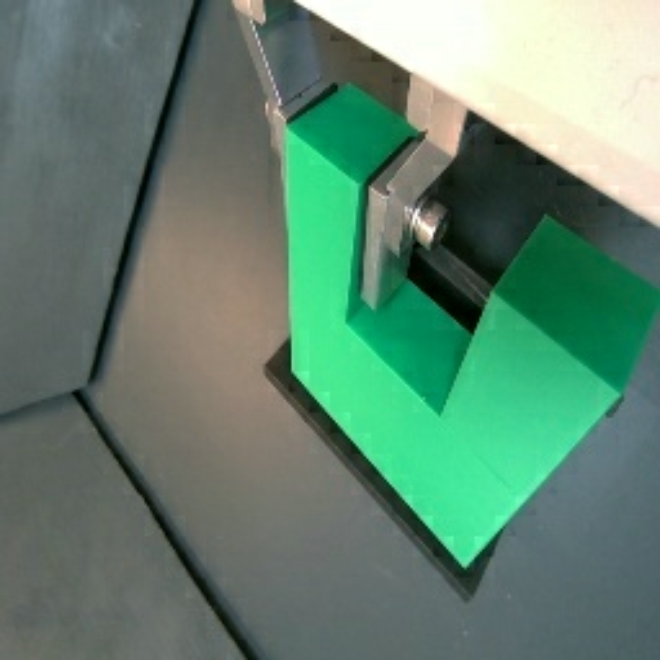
<question>What's the camera depth reading for the spot at (32, 576)?
[a] 279 millimetres
[b] 170 millimetres</question>
<answer>[a]</answer>
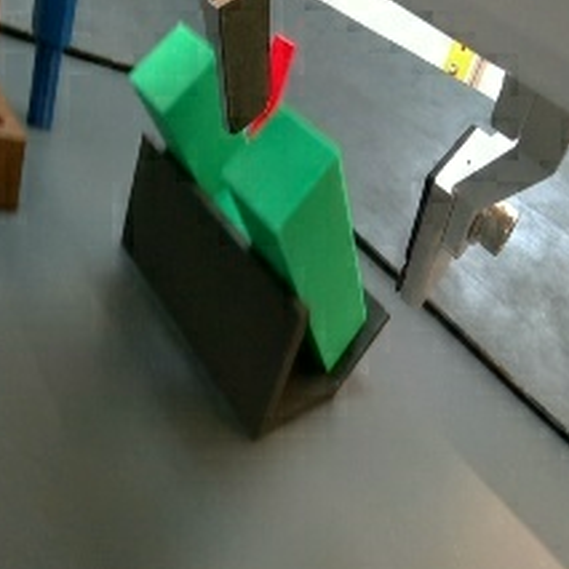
<question>What's the camera depth reading for the spot at (132, 145)?
[a] 168 millimetres
[b] 335 millimetres</question>
<answer>[b]</answer>
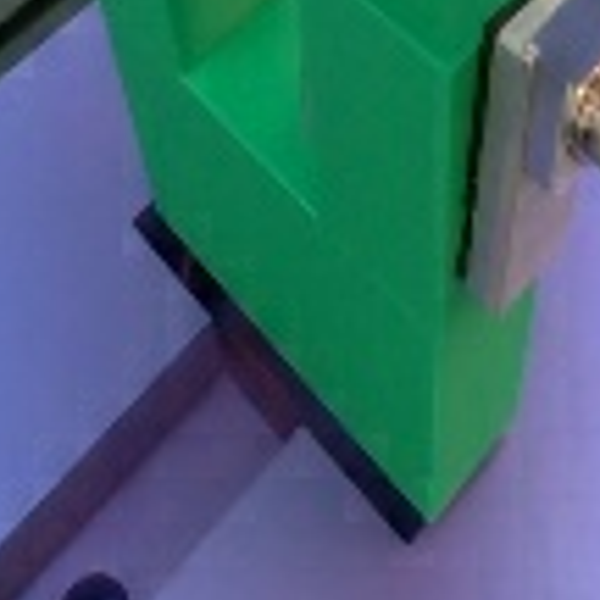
<question>What's the camera depth reading for the spot at (397, 197)?
[a] 93 millimetres
[b] 199 millimetres
[c] 136 millimetres
[d] 63 millimetres</question>
<answer>[c]</answer>
